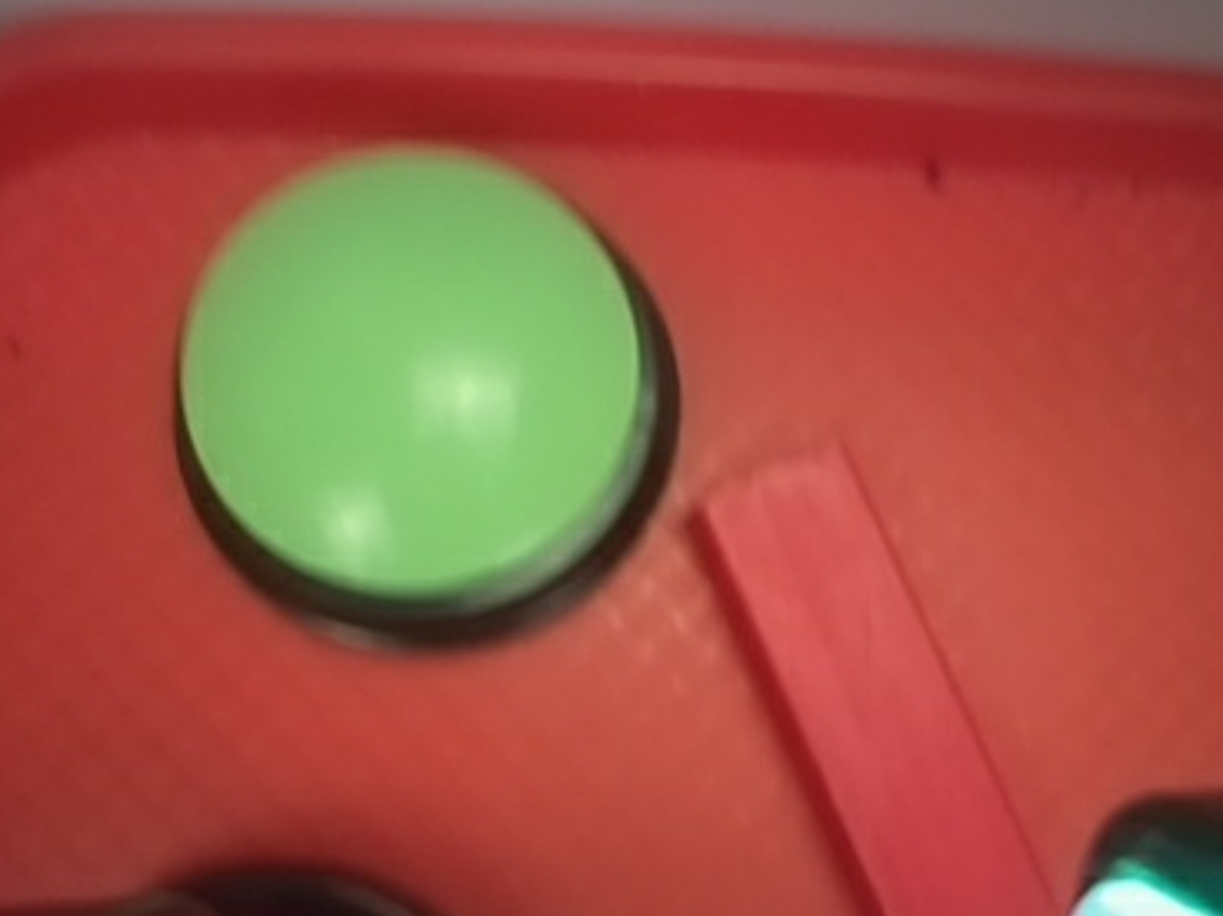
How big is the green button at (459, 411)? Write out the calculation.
True size ~ 7.2 cm
Edge pixels: (228, 243), (611, 521)
Size in pixels = sqrt((611 - 228)**2 + (521 - 243)**2) = 473 px
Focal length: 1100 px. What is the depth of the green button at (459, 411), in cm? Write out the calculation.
Distance = focal length * true size / size in pixels = 1100 * 7.2 / 473 = 16.7 cm
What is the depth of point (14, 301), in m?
0.192
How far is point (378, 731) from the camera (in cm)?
19.2
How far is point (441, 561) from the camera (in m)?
0.163
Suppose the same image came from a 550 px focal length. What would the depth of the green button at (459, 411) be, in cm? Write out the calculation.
Distance = focal length * true size / size in pixels = 550 * 7.2 / 473 = 8.4 cm
